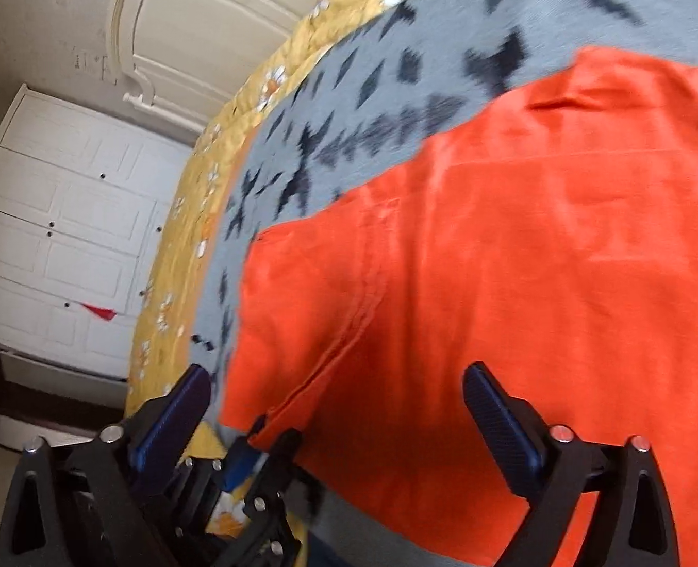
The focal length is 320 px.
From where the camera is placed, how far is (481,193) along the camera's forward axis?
0.492ft

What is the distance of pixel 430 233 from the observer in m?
0.17

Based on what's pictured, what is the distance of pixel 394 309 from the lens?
18.1 centimetres

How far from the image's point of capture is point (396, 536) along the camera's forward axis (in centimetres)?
14.1

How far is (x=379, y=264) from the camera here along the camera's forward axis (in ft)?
0.63

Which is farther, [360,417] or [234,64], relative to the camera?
[234,64]

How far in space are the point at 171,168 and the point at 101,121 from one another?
0.66 meters

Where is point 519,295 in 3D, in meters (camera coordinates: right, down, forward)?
(0.077, 0.005, 0.129)

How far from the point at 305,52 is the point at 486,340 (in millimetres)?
805

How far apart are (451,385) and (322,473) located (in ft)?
0.37

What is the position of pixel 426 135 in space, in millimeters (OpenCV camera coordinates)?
(57, -108, 211)

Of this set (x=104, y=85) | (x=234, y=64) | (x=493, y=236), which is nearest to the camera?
(x=493, y=236)

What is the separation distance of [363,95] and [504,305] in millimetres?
272

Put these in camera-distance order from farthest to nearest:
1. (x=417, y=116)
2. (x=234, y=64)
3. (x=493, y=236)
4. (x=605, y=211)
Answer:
(x=234, y=64)
(x=417, y=116)
(x=493, y=236)
(x=605, y=211)

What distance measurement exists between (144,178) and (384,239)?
2181mm

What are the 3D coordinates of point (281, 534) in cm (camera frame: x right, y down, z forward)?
(-3.7, 14.2, 13.6)

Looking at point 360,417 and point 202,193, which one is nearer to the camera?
point 360,417

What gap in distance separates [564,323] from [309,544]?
23.3 centimetres

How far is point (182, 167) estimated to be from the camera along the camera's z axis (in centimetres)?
188.6

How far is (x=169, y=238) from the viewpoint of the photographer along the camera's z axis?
129.1cm

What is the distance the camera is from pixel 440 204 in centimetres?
16.8

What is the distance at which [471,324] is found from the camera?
14.5cm

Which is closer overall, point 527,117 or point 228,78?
point 527,117
